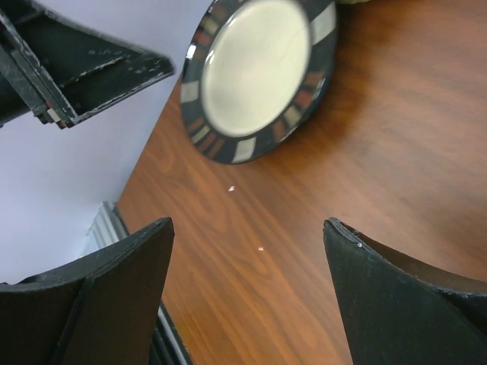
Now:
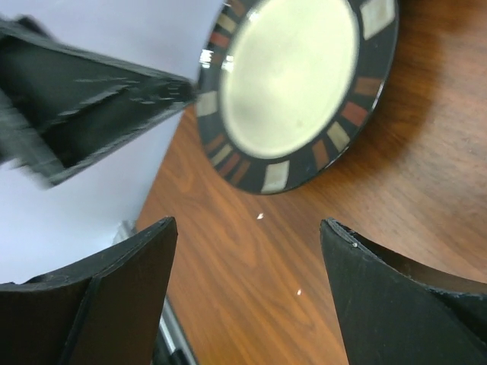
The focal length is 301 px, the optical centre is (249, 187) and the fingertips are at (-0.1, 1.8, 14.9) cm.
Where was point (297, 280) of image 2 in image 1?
[259, 239]
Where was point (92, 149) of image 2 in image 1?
[97, 103]
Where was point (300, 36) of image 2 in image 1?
[267, 40]
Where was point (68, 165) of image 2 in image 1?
[79, 113]
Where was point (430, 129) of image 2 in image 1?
[360, 115]
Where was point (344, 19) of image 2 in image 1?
[300, 28]
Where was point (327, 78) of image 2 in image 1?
[287, 73]
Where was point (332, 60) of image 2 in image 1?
[291, 59]
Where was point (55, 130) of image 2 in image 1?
[70, 86]
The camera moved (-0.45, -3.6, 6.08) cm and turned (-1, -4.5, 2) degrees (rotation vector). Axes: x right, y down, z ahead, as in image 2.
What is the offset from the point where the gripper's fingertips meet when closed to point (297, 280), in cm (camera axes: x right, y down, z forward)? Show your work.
Match in image 1: (259, 239)
Lens distortion: small
Without the rotation = (259, 239) rotated by (1, 4.5, -2) degrees = (284, 233)
Disparity in y = 233 - 280 = -47 px
Pixels from centre = 233 - 187 = 46 px
Depth = (focal length * move down - pixels from centre * move ahead) / disparity = (301 * (-3.6) - 46 * 6.08) / (-47) = (-1083.6 - 279.68) / (-47) = -1363.28 / (-47) = 29.0 cm
Right of the camera ≈ 4.6 cm
Down from the camera ≈ 9.1 cm
From the fingertips = (right, down, depth) - fingertips = (4.6, 9.1, 29.0) - (-0.1, 1.8, 14.9) = (4.7, 7.3, 14.1) cm
Would the fingertips close on that exact spot? no
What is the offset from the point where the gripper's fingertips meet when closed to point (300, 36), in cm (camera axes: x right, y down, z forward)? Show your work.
Match in image 1: (267, 40)
Lens distortion: small
Without the rotation = (267, 40) rotated by (1, 4.5, -2) degrees = (286, 31)
Disparity in x = 286 - 300 = -14 px
Pixels from centre = 286 - 249 = 37 px
Depth = (focal length * move right - pixels from centre * move ahead) / disparity = (301 * (-0.45) - 37 * 6.08) / (-14) = (-135.45 - 224.96) / (-14) = -360.41 / (-14) = 25.7 cm
Right of the camera = (x - centre x) * depth / focal length = (300 - 249) * 25.7 / 301 = 4.4 cm
Down from the camera = (y - centre y) * depth / focal length = (36 - 187) * 25.7 / 301 = -12.9 cm
From the fingertips = (right, down, depth) - fingertips = (4.4, -12.9, 25.7) - (-0.1, 1.8, 14.9) = (4.5, -14.7, 10.8) cm
Would the fingertips close on that exact spot? no
